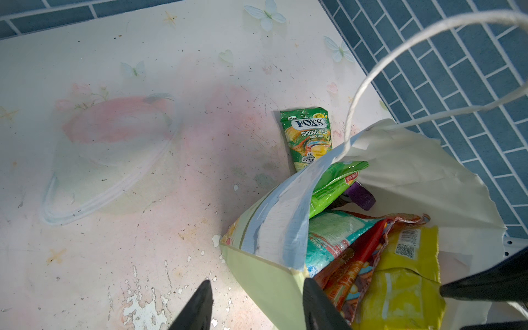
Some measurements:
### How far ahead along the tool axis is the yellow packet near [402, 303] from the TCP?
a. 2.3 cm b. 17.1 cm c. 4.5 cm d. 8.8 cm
c

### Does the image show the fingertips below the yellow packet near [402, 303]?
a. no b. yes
a

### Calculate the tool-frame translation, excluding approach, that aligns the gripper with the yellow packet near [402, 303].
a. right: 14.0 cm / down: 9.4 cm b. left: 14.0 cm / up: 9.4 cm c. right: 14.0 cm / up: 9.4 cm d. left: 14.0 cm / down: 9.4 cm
a

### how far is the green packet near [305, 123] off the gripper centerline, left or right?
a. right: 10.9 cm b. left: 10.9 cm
a

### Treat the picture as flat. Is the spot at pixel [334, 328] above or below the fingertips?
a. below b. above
a

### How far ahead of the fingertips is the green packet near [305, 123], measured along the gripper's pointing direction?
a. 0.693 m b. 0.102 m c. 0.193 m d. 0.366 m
d

